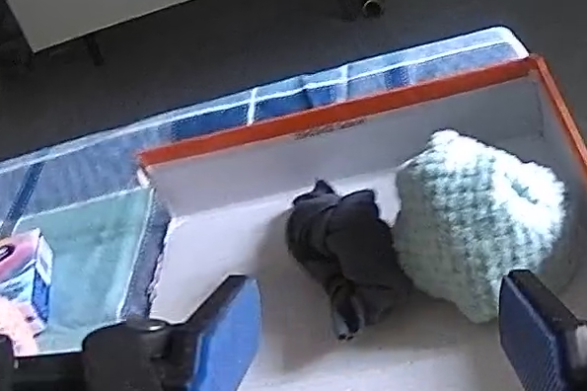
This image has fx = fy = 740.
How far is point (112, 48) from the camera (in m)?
1.618
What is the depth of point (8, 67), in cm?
165.2
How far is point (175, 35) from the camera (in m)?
1.583
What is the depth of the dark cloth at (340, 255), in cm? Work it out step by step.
True size ≈ 4.3 cm
Edge pixels: (308, 274), (390, 226)
Size in pixels = sqrt((390 - 308)^2 + (274 - 226)^2) = 95 px
Distance = focal length * true size / size in pixels = 740 * 4.3 / 95 = 33.5 cm
